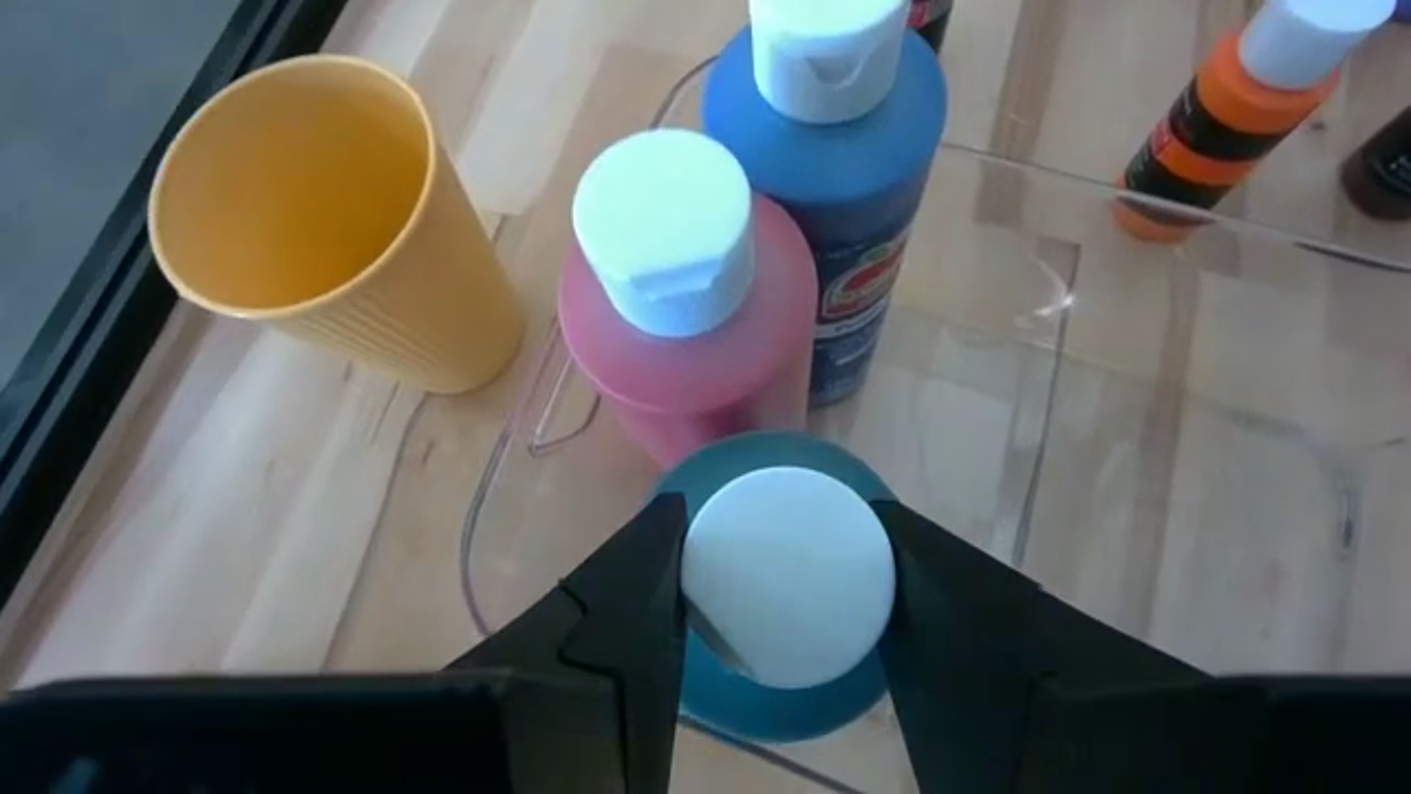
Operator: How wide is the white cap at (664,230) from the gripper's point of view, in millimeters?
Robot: Roughly 26 millimeters.
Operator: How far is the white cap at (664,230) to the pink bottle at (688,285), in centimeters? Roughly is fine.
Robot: I'd say 1 centimeter.
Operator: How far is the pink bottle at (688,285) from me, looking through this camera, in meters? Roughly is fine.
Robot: It's about 0.11 meters away.
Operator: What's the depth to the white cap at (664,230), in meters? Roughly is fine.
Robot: I'd say 0.11 meters.
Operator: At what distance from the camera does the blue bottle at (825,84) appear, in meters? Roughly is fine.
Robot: The depth is 0.12 meters.
